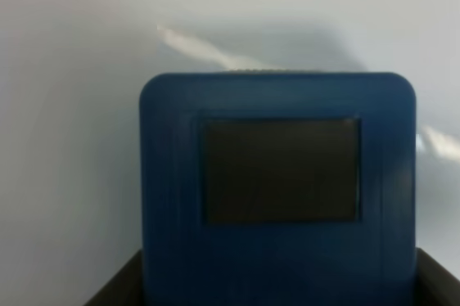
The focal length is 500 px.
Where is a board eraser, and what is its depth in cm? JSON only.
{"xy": [278, 222], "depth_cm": 9.5}
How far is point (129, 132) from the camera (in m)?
0.148
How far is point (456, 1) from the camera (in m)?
0.150
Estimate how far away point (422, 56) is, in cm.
15.0
